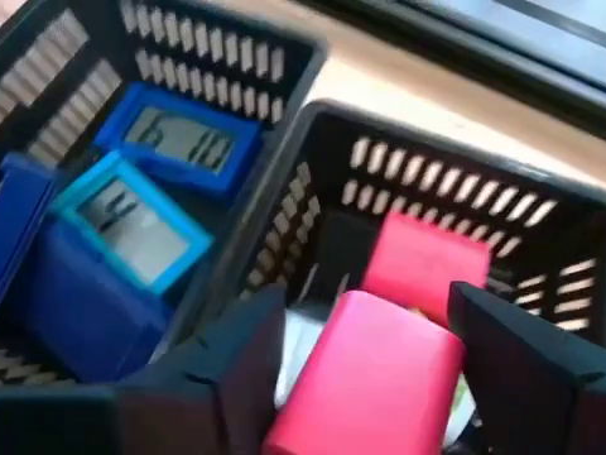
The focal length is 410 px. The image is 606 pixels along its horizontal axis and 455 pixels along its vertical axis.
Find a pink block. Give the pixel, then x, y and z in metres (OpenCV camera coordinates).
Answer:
(364, 367), at (0.012, 0.028, 0.081)

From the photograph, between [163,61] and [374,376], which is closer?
[374,376]

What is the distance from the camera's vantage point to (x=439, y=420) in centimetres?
7.6

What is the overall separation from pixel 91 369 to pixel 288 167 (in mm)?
97

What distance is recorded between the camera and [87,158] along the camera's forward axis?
0.187m

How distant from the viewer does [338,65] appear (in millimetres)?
220

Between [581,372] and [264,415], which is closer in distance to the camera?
[581,372]

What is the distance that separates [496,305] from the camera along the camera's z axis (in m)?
0.086

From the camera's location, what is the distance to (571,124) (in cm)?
20.2

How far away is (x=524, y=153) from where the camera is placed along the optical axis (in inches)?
7.75

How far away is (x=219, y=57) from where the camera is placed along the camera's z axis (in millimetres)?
179

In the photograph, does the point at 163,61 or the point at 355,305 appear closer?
the point at 355,305

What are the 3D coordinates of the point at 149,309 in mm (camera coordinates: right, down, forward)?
(-52, 28, 144)

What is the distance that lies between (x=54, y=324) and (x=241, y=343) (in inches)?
4.36

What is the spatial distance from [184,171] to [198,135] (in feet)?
0.063

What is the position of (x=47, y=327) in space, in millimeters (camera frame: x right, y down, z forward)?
(-90, 36, 152)

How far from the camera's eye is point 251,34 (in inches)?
6.54

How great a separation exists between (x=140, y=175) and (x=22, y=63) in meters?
0.057
